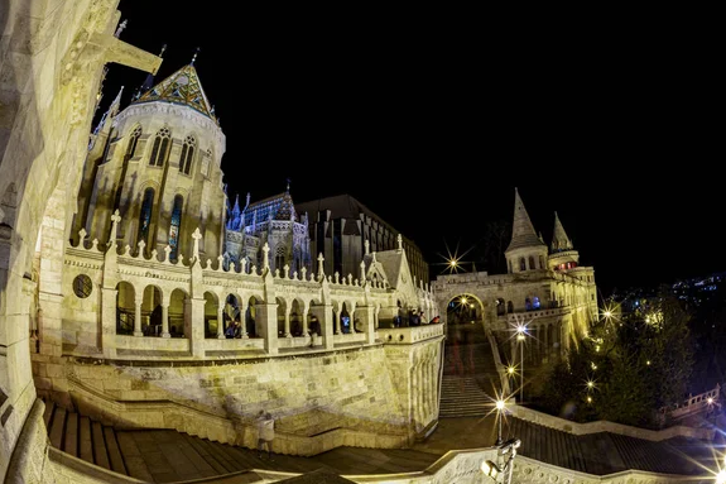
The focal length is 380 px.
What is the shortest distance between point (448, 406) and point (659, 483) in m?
11.7

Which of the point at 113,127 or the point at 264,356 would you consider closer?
the point at 264,356

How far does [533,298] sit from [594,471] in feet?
58.4

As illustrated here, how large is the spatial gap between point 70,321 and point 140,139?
17.1 meters

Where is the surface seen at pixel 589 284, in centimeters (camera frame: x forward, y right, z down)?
(5491, 3294, 625)

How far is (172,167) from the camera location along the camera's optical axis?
24.1m

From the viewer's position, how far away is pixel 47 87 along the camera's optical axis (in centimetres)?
443

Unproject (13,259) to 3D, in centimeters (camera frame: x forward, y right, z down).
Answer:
(473, -428, 22)

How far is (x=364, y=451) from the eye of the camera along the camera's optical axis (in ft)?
52.5

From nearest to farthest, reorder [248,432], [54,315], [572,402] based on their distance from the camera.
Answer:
1. [54,315]
2. [248,432]
3. [572,402]

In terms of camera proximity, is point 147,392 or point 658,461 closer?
point 147,392

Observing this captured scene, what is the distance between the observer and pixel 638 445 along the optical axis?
24.3 meters

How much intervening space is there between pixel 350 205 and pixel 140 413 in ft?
145

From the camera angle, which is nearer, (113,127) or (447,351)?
(113,127)

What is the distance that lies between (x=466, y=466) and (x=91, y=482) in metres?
14.8

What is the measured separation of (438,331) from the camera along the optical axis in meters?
25.0

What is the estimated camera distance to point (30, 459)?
429 cm

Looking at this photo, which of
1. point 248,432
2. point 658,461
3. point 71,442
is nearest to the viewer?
point 71,442

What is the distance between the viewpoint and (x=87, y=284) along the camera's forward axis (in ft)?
37.1

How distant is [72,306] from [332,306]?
35.1 ft

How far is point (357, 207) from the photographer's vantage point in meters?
54.3

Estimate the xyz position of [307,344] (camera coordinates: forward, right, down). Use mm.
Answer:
(16892, -2445, 4525)

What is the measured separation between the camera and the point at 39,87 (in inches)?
164
